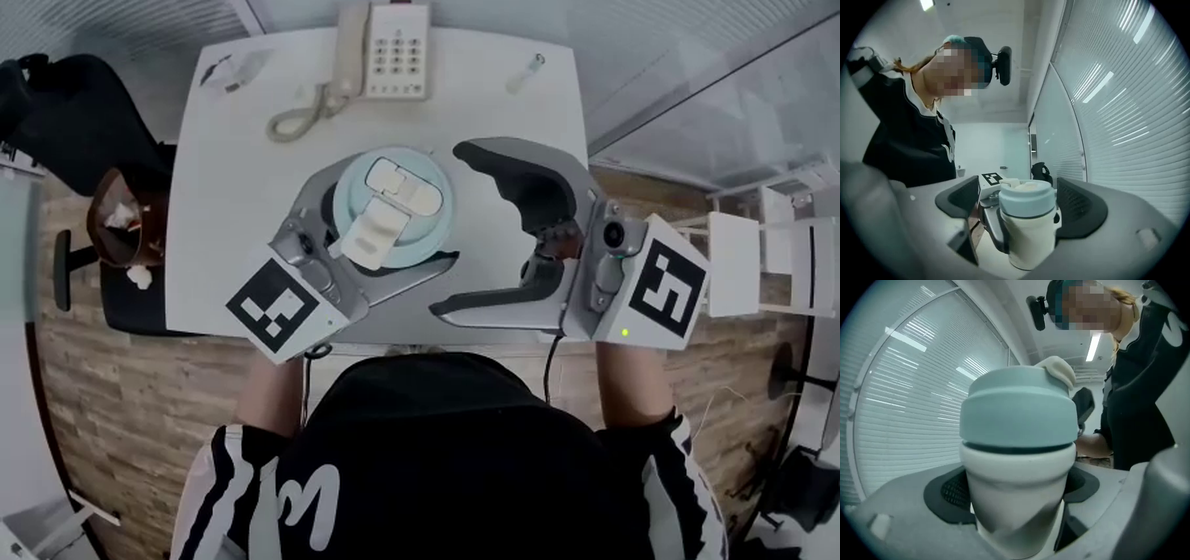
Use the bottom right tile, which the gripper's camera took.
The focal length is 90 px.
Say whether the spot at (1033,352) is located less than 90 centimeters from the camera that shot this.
No
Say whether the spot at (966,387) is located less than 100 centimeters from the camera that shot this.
Yes
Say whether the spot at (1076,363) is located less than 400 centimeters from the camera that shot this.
Yes
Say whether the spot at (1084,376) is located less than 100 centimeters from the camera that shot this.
No
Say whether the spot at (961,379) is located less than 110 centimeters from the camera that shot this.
Yes
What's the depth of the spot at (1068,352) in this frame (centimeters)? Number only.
197.9
